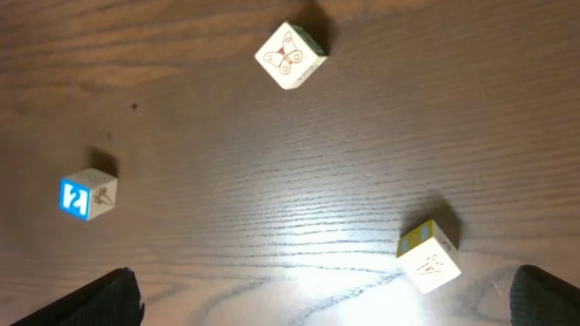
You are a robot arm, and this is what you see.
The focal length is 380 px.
- the spot at pixel (431,109) camera depth: 24.3 centimeters.
- nearer to lens (the spot at pixel (567,249) / the spot at pixel (92,278)): The spot at pixel (567,249).
- the spot at pixel (528,320) camera distance: 8.4 centimeters.
- the spot at pixel (292,156) depth value: 28.4 centimeters.
- which farther the spot at pixel (525,82) vs the spot at pixel (296,25): The spot at pixel (296,25).
- distance the spot at pixel (292,156) to the spot at pixel (567,249): 19.6 centimeters.
